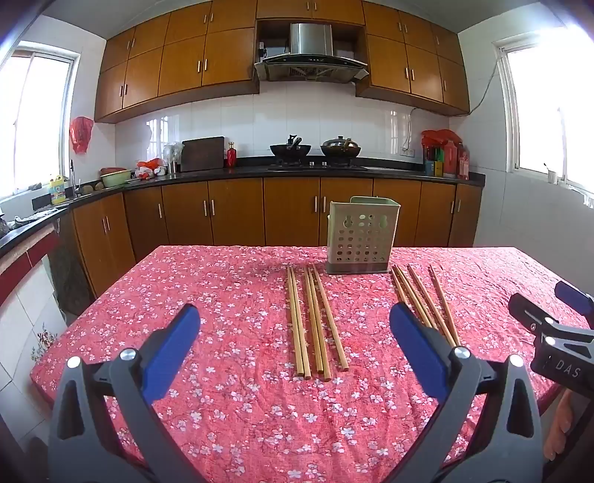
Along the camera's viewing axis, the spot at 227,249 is 54cm out.
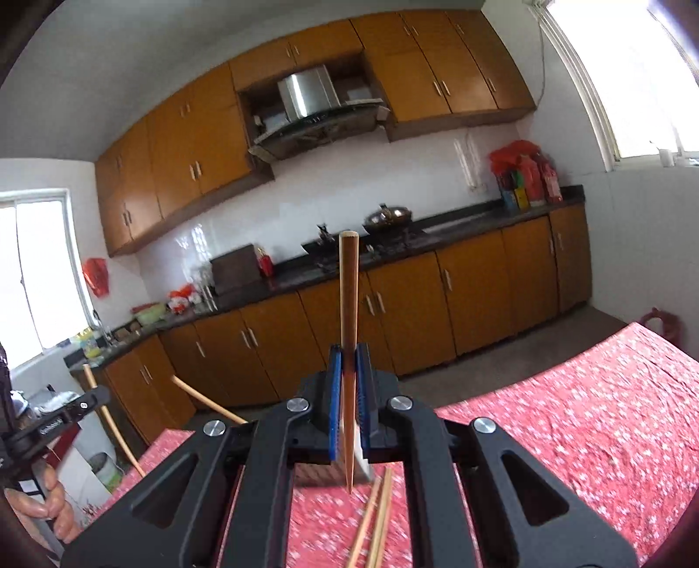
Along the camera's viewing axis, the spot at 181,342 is 152cm out.
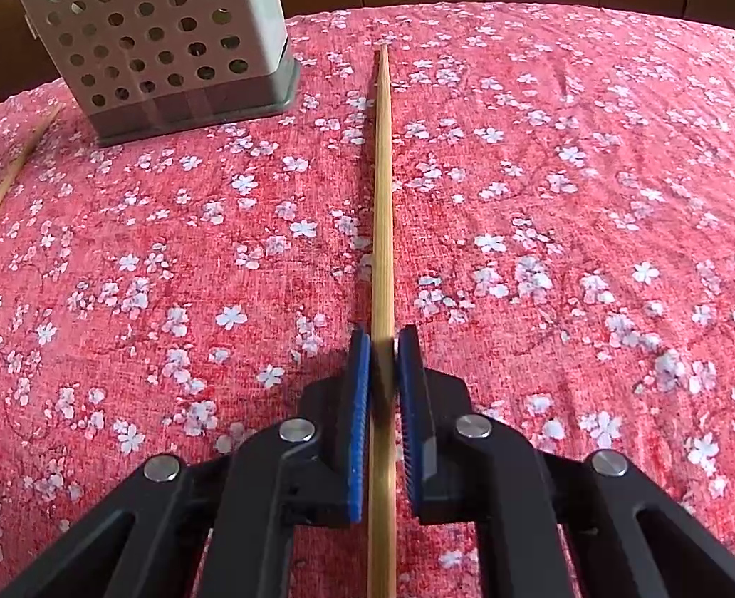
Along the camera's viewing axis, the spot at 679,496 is 9cm out.
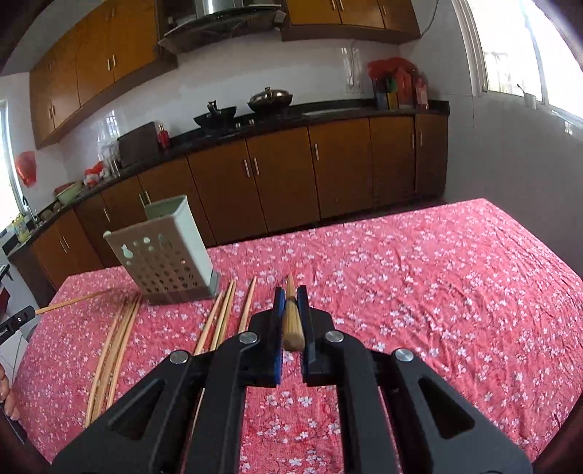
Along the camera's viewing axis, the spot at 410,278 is 27cm out.
